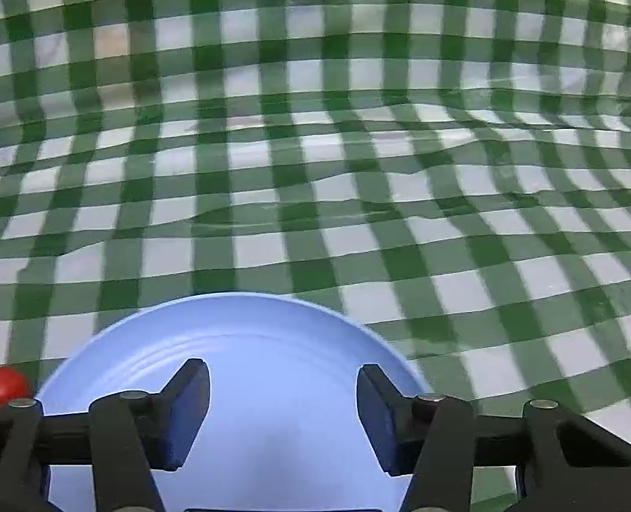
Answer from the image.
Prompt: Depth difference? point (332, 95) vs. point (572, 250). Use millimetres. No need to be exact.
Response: approximately 147 millimetres

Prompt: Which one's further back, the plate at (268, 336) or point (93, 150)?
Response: point (93, 150)

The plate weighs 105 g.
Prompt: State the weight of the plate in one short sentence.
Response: The plate weighs 105 g.

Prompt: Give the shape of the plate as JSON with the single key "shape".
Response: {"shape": "round"}

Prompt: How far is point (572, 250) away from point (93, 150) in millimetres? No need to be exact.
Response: approximately 402 millimetres

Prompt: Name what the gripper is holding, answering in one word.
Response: Nothing

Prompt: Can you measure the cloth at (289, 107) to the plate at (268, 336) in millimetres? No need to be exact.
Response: approximately 277 millimetres

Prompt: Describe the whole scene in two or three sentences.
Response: A pale blue plate sits on a green and white checked cloth, with the dark jaws of a gripper open above it. Part of a shiny red object shows at the left edge of the view.

